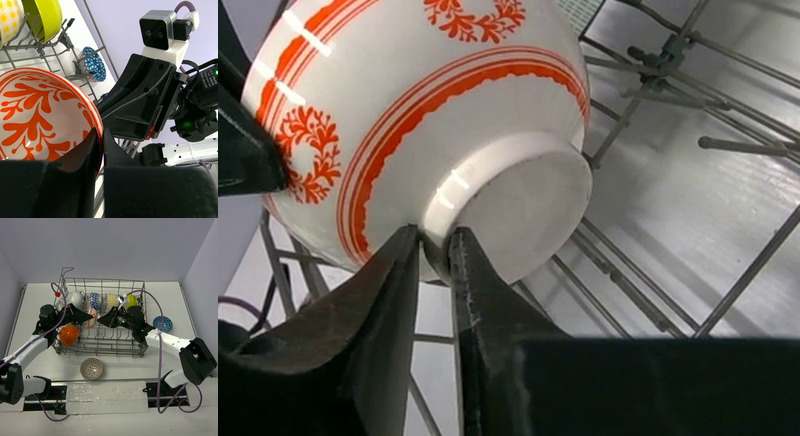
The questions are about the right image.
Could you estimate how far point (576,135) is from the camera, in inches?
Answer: 6.2 inches
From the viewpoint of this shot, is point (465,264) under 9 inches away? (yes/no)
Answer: yes
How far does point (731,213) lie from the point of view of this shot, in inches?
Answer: 12.1 inches
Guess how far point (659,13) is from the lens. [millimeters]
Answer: 367 millimeters
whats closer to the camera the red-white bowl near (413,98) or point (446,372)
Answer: the red-white bowl near (413,98)
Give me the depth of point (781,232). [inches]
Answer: 10.7 inches
